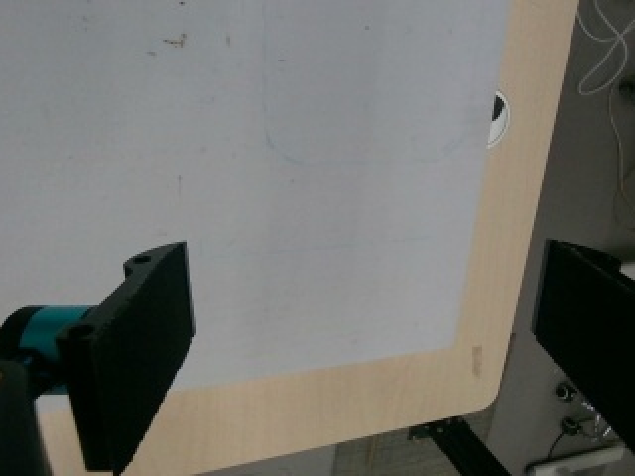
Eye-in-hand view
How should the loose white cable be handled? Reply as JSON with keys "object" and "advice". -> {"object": "white cable", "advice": "Coil it loosely without sharp bends, and don't yank it."}
Depth to the spot at (467, 171), please. I need it in inches. -> ~15.4 inches
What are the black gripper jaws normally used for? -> Grasping and holding objects
The wooden table @ (493, 246) is how far from the camera? I need it in inches. -> ~17.8 inches
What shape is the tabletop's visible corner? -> The tabletop's corner is rounded.
The spot at (322, 383) and the sheet @ (195, 149): which one is nearer to the camera? -> the sheet @ (195, 149)
